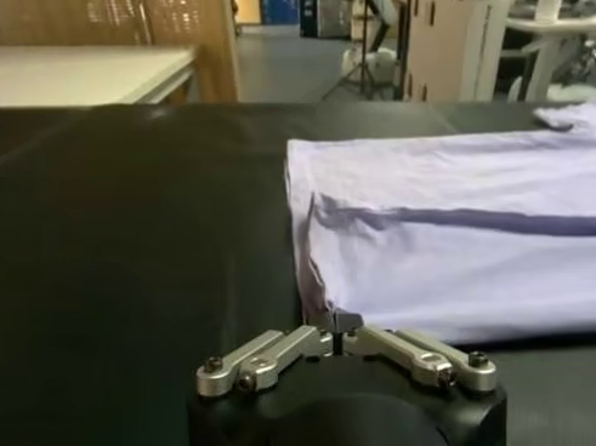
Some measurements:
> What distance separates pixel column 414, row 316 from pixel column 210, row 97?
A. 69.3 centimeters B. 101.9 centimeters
B
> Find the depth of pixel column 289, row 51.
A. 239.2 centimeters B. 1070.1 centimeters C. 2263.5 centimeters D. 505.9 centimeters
D
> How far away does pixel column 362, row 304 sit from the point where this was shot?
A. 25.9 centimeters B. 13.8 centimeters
A
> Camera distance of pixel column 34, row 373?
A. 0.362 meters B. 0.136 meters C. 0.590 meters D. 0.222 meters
D
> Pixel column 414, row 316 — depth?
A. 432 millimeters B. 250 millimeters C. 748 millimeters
B
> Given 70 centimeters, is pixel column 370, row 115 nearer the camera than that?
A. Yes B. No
A
